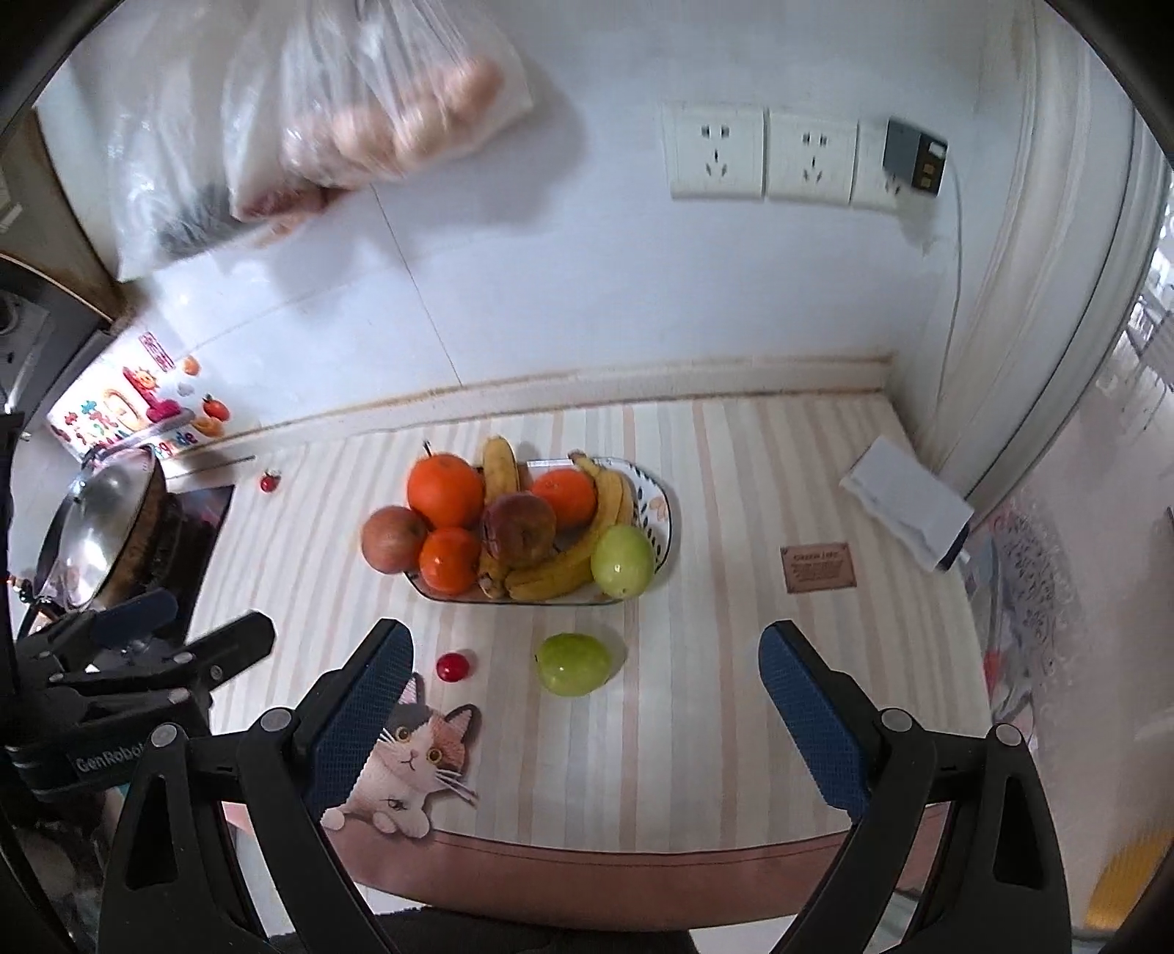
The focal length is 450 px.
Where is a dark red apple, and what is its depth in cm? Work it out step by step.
Position in the image: (519, 521)
Endpoints: (519, 492), (519, 567)
Apparent size = 567 - 492 = 75 px
Real size ≈ 6.2 cm
Distance = focal length · real size / apparent size = 450 · 6.2 / 75 = 37.2 cm
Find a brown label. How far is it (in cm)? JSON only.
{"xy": [813, 568], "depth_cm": 39.3}
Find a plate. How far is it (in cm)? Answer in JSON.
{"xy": [650, 501], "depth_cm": 43.9}
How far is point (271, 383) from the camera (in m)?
0.518
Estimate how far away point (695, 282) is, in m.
0.414
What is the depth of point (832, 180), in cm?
29.0
